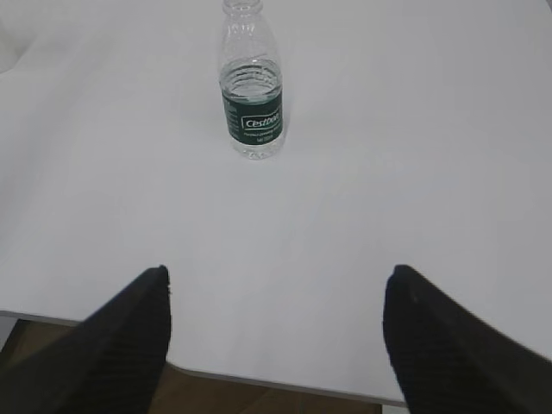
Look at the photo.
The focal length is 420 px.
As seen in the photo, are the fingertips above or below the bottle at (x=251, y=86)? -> below
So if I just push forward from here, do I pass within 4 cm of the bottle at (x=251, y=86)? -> yep
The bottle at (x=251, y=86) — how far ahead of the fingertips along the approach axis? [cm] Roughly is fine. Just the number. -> 29
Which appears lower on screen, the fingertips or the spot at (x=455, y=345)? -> the spot at (x=455, y=345)
